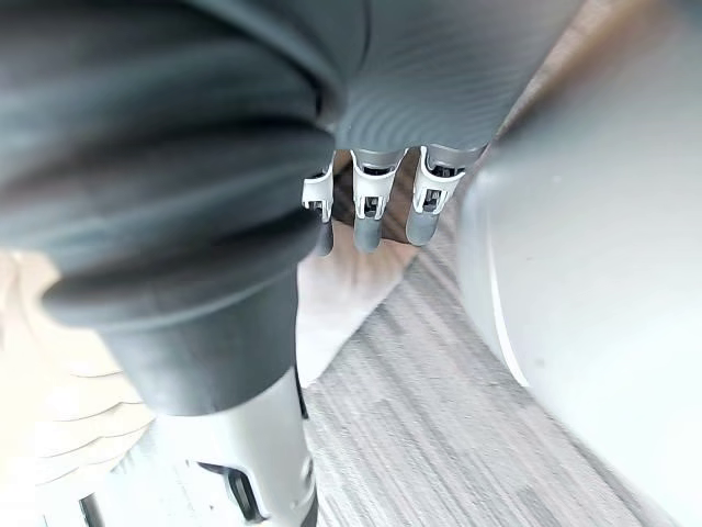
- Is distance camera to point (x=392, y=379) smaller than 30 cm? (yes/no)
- no
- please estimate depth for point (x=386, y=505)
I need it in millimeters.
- 666 mm
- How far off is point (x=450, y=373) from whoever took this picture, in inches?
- 23.2 in
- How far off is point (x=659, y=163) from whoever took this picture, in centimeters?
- 6.7 cm
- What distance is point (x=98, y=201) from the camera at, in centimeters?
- 4.3 cm
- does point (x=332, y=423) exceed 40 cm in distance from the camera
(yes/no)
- yes
